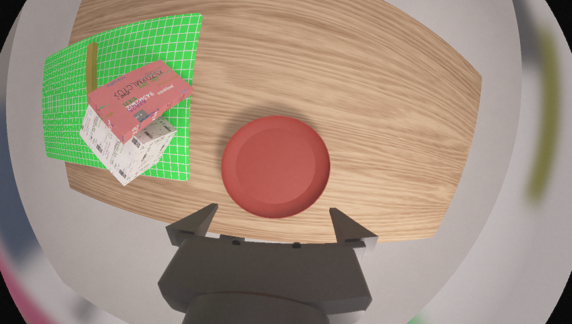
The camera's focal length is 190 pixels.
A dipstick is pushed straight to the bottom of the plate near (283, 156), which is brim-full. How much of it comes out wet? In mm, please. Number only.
17

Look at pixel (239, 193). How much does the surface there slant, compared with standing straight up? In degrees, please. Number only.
58

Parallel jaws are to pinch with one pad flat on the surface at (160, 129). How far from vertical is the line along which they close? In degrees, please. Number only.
90

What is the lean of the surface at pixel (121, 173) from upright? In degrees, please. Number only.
90

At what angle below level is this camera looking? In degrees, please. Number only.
71

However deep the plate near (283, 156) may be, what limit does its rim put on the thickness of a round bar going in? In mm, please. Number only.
181

